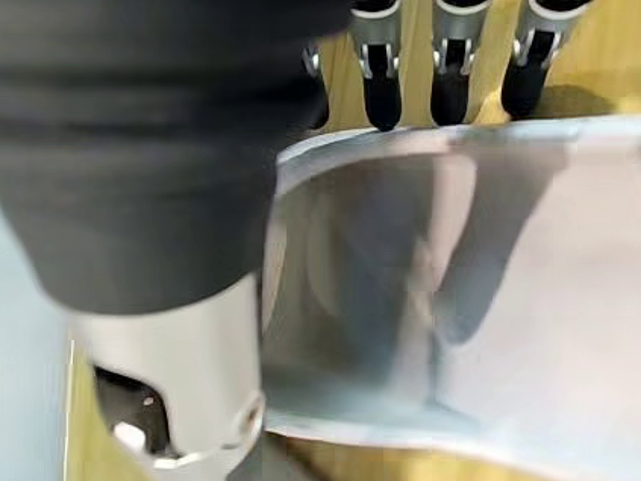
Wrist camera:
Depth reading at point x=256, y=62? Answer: around 4.6 centimeters
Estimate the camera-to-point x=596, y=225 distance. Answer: around 10.9 centimeters
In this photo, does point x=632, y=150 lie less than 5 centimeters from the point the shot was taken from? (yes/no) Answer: no
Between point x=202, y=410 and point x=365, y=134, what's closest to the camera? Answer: point x=202, y=410
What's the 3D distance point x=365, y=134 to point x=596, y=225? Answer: around 5.9 centimeters
